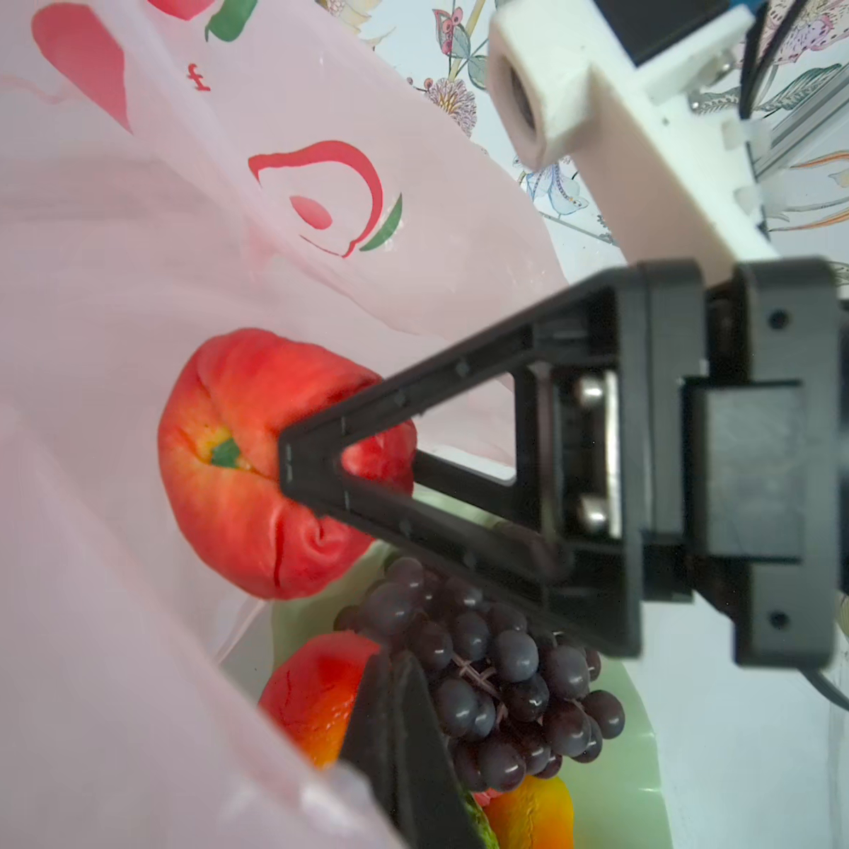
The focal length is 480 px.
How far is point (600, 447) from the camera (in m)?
0.09
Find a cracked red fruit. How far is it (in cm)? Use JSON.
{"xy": [255, 381], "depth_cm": 12.1}
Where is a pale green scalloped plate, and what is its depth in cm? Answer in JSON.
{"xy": [613, 785], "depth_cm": 25.4}
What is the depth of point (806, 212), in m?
0.66
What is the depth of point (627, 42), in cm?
10.8
